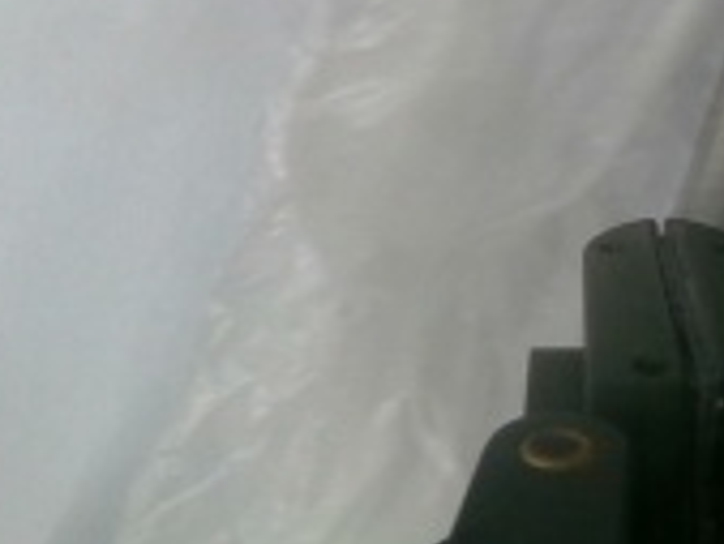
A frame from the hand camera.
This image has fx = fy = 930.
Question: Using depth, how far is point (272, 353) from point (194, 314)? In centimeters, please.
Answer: About 1.9 cm, straight-line.

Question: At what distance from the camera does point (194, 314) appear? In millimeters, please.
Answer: 201 mm from the camera.

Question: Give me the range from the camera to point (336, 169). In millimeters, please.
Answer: About 194 mm from the camera.

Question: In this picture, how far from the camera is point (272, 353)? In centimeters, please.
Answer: The depth is 19.3 cm.

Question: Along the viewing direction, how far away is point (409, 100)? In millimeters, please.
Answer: It's 189 mm away.

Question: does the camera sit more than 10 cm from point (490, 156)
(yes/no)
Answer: Yes.

